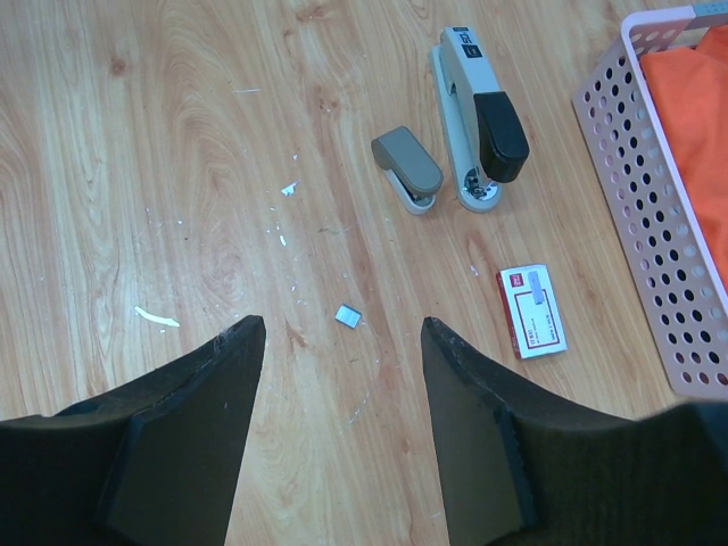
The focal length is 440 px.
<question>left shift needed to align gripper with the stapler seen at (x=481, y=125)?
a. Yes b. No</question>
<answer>b</answer>
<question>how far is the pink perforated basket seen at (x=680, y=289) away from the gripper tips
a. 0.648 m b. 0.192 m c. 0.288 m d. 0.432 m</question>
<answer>c</answer>
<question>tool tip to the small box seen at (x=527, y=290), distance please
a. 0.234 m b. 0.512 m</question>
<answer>a</answer>
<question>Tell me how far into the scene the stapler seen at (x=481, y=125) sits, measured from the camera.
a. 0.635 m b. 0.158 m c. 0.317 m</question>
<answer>c</answer>
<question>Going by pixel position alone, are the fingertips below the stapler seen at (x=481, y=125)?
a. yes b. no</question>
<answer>a</answer>
